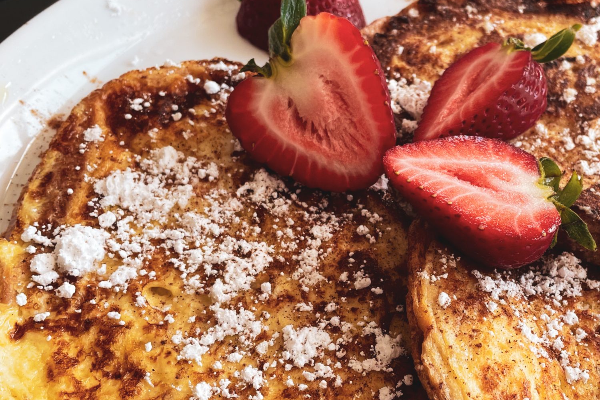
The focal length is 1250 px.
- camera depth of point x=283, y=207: 31.4 cm
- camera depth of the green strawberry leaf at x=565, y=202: 29.2 cm
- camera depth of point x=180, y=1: 37.6 cm
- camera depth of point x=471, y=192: 29.0 cm
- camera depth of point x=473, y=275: 29.6 cm
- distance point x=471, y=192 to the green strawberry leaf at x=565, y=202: 2.2 cm
